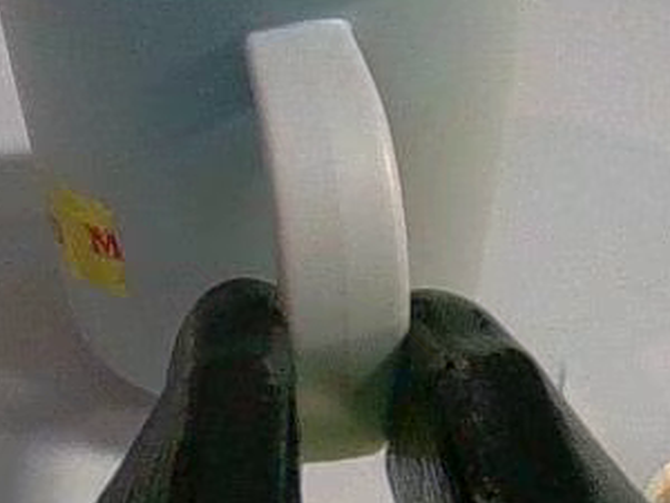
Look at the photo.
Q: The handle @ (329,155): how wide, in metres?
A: 0.012 metres.
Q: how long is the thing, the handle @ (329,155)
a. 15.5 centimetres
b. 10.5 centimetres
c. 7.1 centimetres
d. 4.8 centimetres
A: d.
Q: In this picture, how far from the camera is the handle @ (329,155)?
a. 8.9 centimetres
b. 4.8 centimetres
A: a.
